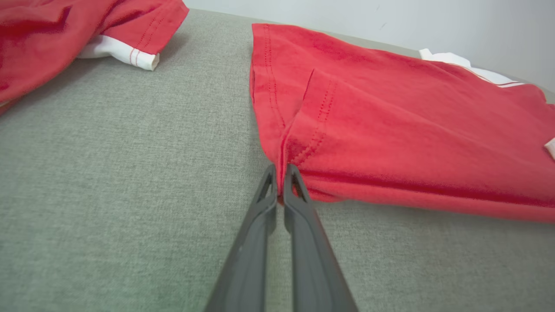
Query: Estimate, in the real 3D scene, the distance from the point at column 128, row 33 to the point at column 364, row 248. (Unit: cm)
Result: Approximately 22.7 centimetres.
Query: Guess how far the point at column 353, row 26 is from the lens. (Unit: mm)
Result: Approximately 515 millimetres.
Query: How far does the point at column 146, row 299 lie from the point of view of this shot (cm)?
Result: Approximately 8.7 centimetres.
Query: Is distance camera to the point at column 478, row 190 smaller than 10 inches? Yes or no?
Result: Yes.
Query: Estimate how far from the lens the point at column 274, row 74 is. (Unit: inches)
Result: Approximately 7.3 inches.
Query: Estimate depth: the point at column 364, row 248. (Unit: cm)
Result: Approximately 11.0 centimetres.
